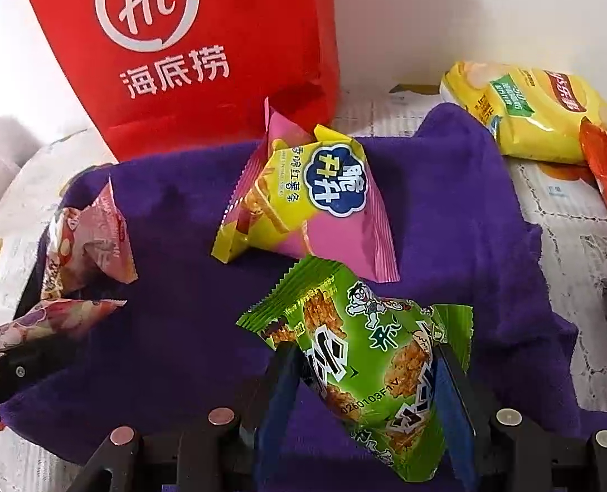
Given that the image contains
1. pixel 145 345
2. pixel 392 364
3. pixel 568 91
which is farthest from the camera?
pixel 568 91

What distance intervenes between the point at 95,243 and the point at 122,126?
0.477 ft

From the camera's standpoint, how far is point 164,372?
173 millimetres

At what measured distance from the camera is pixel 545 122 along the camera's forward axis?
20.0 cm

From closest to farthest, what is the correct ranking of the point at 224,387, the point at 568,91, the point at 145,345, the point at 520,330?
the point at 520,330, the point at 224,387, the point at 145,345, the point at 568,91

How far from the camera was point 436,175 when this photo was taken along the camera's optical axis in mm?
206

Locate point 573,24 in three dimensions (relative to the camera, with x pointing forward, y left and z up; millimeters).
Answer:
(215, -261, 241)

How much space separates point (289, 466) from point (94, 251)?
6.32 inches

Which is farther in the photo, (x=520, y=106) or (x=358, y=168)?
(x=520, y=106)

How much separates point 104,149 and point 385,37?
33.8 cm

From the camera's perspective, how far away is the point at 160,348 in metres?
0.18

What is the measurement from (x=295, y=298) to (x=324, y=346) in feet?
0.06

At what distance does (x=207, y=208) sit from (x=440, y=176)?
16.0cm

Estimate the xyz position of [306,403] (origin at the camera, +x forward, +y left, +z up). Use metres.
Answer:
(0.151, 0.000, -0.074)

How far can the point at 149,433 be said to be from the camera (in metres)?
0.15

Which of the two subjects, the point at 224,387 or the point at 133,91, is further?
the point at 133,91

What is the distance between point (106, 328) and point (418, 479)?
0.20m

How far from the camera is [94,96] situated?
0.24 metres

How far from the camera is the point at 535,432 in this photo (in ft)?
0.18

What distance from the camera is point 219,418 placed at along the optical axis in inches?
2.93

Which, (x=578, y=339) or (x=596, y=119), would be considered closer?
(x=578, y=339)

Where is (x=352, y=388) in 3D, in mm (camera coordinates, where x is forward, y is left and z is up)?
(94, -13, -42)

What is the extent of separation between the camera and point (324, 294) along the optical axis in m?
0.10
